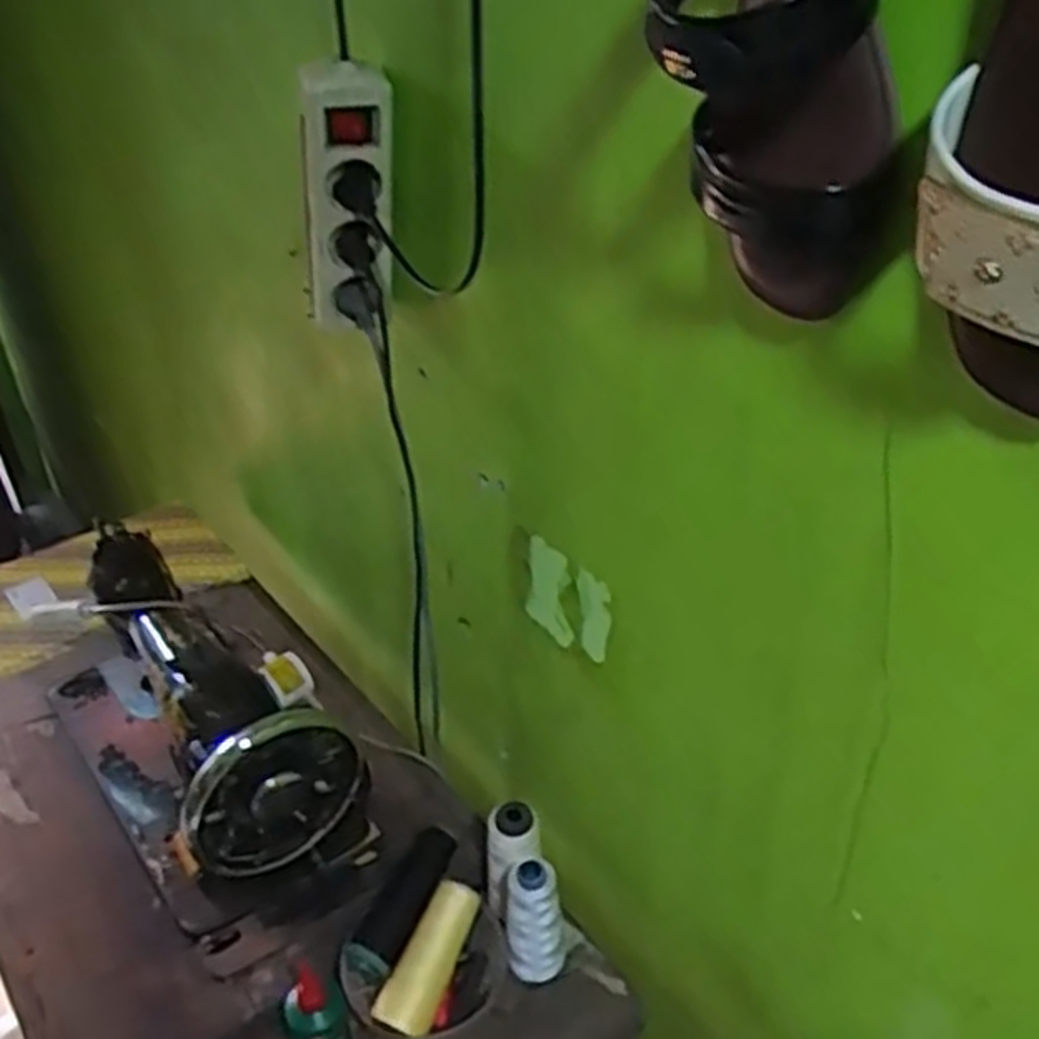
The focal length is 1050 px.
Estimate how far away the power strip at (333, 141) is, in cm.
73.1
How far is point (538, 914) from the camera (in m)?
0.794
